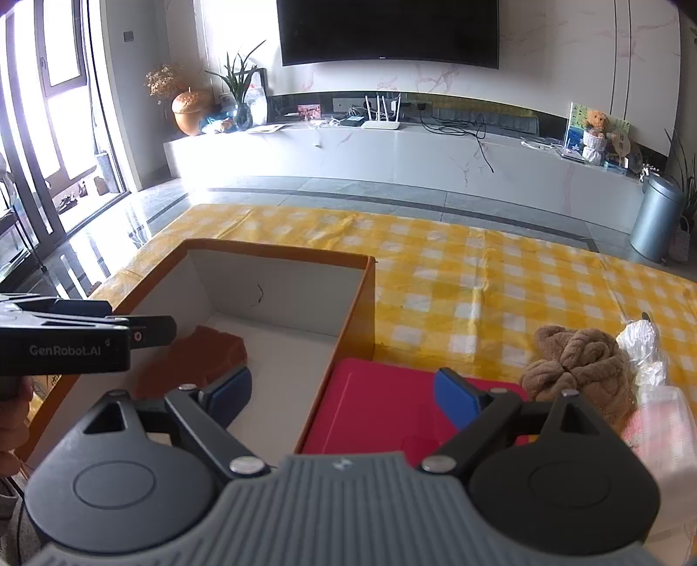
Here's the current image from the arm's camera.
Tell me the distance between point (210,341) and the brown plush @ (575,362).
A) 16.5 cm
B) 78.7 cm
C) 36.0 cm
C) 36.0 cm

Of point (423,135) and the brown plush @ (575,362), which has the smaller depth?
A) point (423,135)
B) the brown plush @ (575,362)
B) the brown plush @ (575,362)

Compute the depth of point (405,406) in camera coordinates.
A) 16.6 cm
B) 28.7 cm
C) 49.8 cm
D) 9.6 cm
A) 16.6 cm

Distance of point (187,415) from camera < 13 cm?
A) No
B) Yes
B) Yes

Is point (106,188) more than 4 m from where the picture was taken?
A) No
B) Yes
A) No

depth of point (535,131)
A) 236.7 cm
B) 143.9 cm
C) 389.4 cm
B) 143.9 cm

